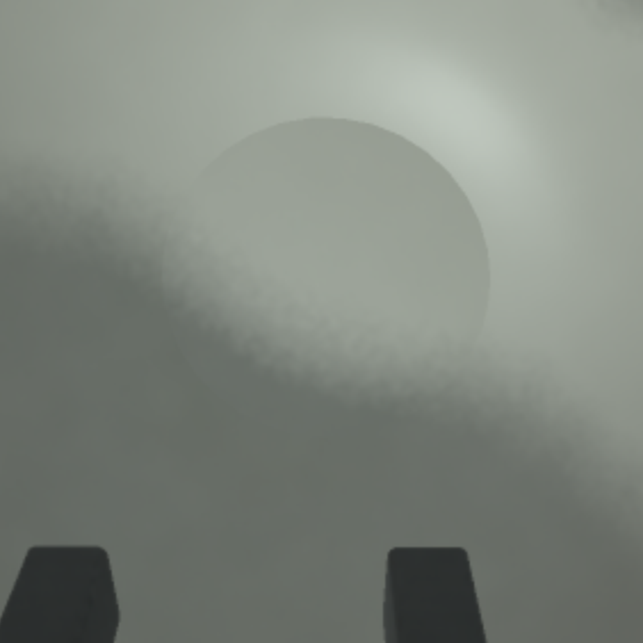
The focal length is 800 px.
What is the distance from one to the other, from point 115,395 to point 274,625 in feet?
0.210

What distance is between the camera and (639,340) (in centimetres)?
16.2

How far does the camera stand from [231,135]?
0.170 m

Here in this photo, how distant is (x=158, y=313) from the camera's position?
182 millimetres

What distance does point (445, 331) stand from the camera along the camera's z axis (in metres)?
0.181

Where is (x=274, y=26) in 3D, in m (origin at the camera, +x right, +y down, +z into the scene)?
(-0.009, -0.055, 0.157)

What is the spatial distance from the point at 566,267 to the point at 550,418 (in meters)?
0.033

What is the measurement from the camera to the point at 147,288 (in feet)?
0.591

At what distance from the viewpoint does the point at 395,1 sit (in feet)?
0.495

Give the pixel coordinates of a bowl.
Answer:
(327,249)

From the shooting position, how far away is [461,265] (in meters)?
0.176

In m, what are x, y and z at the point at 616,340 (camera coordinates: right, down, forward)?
(0.061, 0.004, 0.166)

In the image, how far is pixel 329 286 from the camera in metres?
0.179
